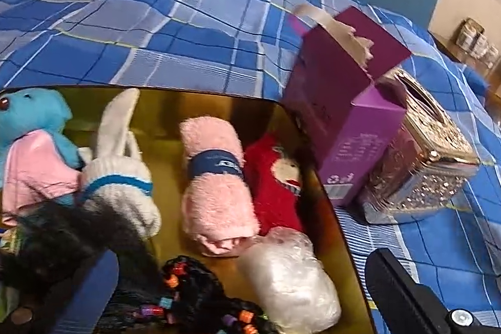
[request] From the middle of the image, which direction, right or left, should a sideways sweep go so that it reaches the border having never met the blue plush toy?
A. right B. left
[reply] A
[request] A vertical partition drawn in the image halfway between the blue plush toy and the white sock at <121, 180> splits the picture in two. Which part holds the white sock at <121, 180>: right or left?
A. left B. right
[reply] B
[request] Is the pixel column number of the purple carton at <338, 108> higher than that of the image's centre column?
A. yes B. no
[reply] A
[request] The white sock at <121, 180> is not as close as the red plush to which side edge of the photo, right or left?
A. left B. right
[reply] B
